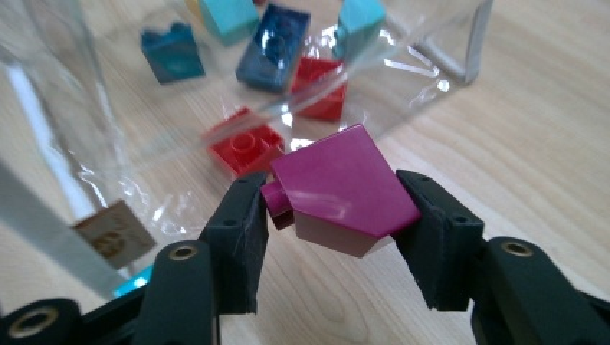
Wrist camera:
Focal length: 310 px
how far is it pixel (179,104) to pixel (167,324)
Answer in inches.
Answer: Approximately 7.1 in
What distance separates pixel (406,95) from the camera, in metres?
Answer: Approximately 0.209 m
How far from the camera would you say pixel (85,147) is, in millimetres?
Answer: Approximately 188 mm
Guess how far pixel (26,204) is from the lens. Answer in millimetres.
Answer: Approximately 88 mm
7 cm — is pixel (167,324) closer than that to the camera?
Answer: Yes
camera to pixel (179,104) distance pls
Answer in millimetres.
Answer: Approximately 204 mm
